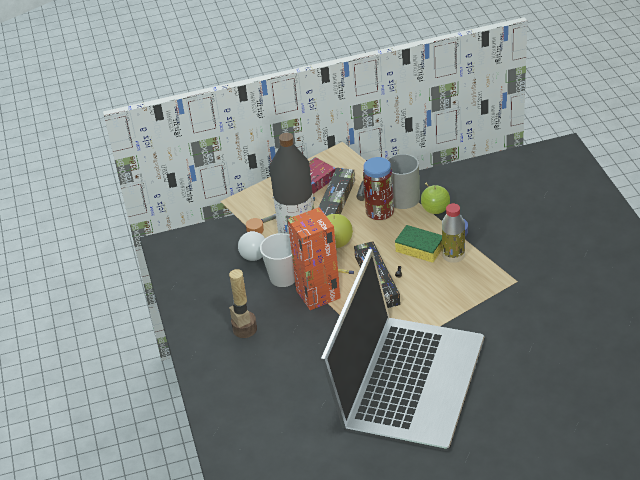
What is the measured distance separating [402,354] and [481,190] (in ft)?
1.88

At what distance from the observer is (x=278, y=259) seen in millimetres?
2773

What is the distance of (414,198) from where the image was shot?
300.4cm

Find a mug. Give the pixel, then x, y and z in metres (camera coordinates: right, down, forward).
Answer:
(405, 180), at (0.198, -0.138, 2.956)

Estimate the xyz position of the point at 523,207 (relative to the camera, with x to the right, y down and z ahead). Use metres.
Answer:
(0.476, -0.076, 2.985)

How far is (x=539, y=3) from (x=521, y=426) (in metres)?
2.94

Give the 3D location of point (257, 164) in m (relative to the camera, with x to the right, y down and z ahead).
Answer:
(-0.167, -0.202, 3.413)

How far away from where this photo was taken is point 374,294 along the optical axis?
263.6cm

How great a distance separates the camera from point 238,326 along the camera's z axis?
271.8cm

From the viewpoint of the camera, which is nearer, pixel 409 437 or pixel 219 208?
pixel 409 437

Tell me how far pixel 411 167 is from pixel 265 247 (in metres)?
0.43

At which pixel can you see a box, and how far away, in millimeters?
(314, 258), 2694 millimeters

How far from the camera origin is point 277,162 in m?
2.76

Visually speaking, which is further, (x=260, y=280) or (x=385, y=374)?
(x=260, y=280)

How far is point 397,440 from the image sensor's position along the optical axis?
248.7 cm

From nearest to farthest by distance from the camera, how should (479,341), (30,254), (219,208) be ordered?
(479,341) → (219,208) → (30,254)

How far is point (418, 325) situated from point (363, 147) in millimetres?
887

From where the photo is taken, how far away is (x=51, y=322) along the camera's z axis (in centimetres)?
393.4

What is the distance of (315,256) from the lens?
8.833ft
